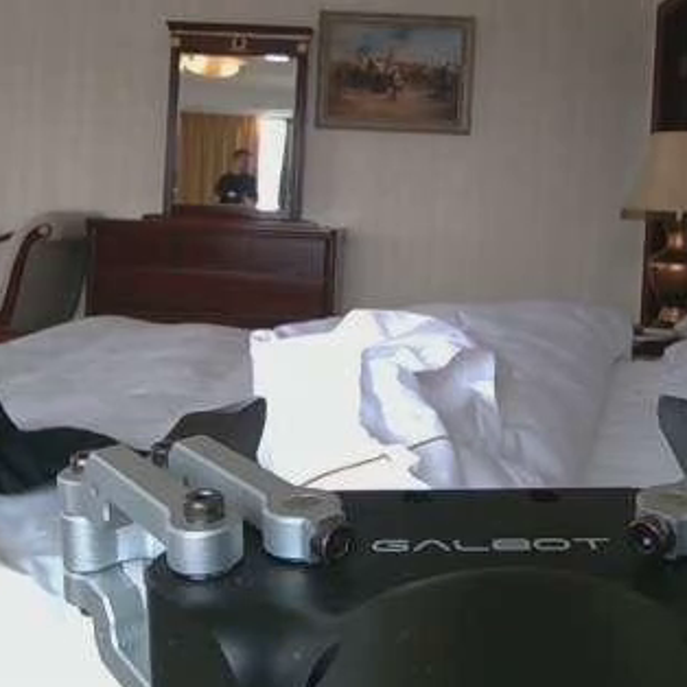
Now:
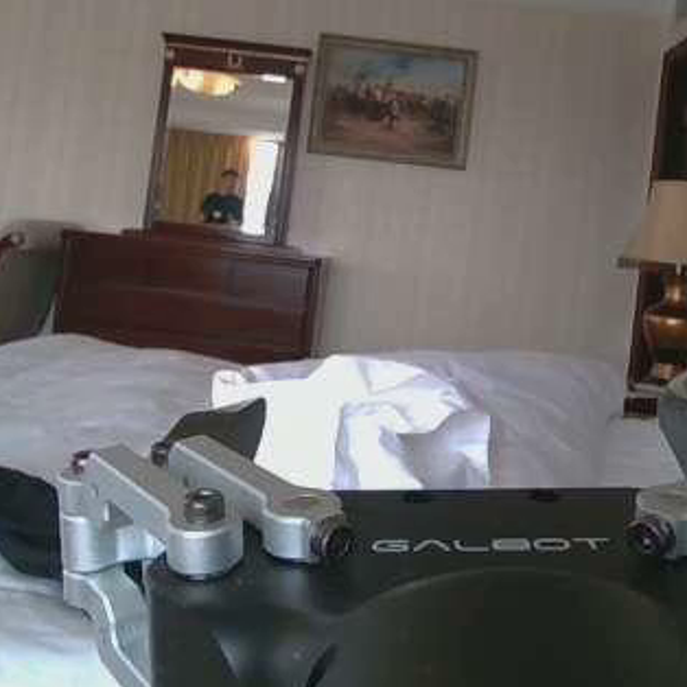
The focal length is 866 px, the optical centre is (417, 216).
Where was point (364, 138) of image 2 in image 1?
[369, 111]
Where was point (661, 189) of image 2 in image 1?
[659, 140]
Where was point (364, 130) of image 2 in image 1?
[369, 102]
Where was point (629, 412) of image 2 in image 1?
[636, 355]
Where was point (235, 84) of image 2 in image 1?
[239, 65]
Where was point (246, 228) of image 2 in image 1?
[261, 205]
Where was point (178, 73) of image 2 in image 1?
[184, 59]
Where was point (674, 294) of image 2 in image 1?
[677, 240]
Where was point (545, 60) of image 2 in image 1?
[541, 21]
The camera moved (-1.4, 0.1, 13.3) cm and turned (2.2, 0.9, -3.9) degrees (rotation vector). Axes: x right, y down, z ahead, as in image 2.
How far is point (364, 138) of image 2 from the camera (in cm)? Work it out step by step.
Match in image 1: (369, 111)
Lens distortion: small
Without the rotation = (369, 111) rotated by (-2.2, -0.9, 3.9) degrees = (362, 141)
Disparity in y = 141 - 138 = 3 px, too small to triangulate
Estimated depth ≈ 432.3 cm
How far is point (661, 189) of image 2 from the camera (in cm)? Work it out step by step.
Match in image 1: (659, 140)
Lens distortion: small
Without the rotation = (659, 140) rotated by (-2.2, -0.9, 3.9) degrees = (647, 190)
Disparity in x = 647 - 661 = -14 px
Pixels from centre = 647 - 417 = 230 px
Depth = (focal length × move right - pixels from centre × move ahead) / disparity = (866 × (-1.4) - 230 × 13.3) / (-14) = (-1212.4 - 3059) / (-14) = -4271.4 / (-14) = 305.1 cm
